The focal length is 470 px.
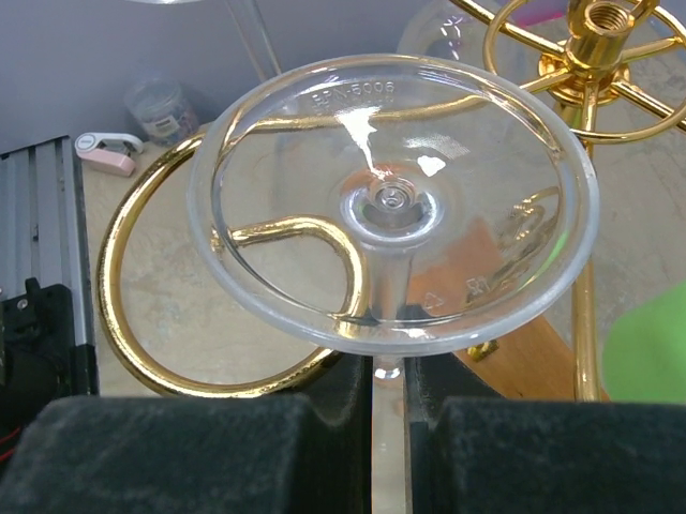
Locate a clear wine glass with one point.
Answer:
[392,203]

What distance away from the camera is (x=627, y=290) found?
1.314 ft

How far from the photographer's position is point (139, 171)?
1.774ft

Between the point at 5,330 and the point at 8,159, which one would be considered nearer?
the point at 5,330

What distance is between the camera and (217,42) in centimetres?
52.3

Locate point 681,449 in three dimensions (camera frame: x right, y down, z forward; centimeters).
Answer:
(2.4, 1.3, 2.9)

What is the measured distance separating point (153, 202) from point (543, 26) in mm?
514

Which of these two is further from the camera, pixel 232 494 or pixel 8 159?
pixel 8 159

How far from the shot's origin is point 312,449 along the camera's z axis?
0.120 feet

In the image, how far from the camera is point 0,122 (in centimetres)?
54.3

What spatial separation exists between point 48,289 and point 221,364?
0.19m

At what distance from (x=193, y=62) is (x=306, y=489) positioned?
57.5 centimetres

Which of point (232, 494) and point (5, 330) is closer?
point (232, 494)

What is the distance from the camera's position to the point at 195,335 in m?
0.45

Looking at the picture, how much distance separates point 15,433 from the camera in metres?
0.41

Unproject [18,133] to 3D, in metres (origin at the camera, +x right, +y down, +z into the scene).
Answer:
(-0.359, -0.138, 0.560)

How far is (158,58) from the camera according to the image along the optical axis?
1.718ft

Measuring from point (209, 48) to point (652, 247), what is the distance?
0.50 meters
